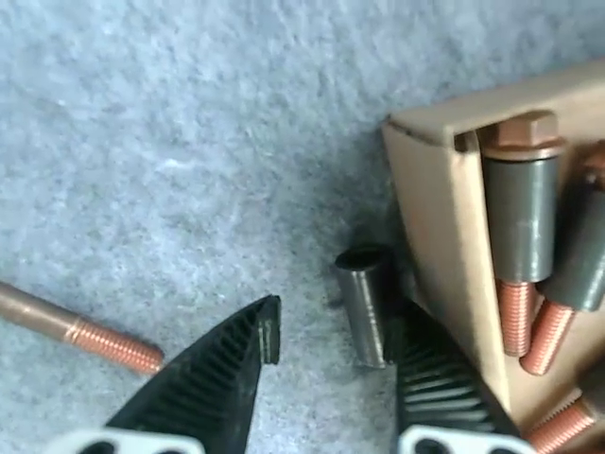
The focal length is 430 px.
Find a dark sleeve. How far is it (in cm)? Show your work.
Pixel: (368, 303)
Endpoints: (347, 312), (403, 297)
Apparent size = √((403 - 347)² + (312 - 297)²) = 58 px
Actual size ≈ 1.6 cm
Distance from the camera = focal length · actual size / apparent size = 430 · 1.6 / 58 = 11.9 cm
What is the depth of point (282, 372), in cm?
13.3
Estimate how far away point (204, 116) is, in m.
0.105
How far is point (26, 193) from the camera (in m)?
0.111
